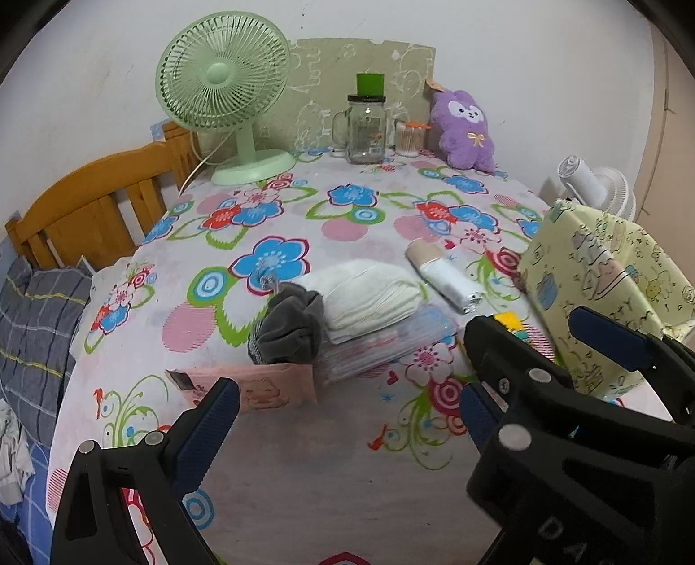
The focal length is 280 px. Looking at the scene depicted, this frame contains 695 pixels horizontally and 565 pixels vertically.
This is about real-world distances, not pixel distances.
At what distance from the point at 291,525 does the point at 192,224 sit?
0.380 meters

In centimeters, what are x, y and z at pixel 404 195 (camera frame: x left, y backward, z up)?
(-8.4, -39.3, 13.0)

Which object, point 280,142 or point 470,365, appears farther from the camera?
point 280,142

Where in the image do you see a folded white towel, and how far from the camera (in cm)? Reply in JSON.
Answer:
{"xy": [373, 299], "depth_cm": 17.9}

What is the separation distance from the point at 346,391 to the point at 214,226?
0.946 ft

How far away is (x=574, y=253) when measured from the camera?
0.161 meters

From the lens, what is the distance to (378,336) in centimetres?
18.0

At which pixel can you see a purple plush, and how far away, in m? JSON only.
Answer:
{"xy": [465, 129], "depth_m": 0.485}

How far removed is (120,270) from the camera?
1.361 feet

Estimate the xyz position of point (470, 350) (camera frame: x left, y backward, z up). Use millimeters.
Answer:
(-50, -101, -27)

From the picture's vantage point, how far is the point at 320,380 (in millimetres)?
156

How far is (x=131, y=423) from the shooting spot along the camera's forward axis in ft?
0.454

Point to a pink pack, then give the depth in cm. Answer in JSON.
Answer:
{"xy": [256, 384], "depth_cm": 14.2}

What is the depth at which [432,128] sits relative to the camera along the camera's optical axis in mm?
554

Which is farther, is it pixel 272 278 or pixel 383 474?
pixel 272 278

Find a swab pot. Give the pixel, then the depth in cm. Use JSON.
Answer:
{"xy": [408, 140], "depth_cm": 53.8}

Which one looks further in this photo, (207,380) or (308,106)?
(308,106)

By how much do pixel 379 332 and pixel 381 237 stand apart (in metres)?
0.149

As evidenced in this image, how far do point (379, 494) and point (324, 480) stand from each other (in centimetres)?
3.3

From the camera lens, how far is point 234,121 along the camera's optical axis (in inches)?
14.31

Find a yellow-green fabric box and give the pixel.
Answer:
(588, 268)

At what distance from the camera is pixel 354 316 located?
6.83 inches

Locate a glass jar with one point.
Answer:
[366,129]
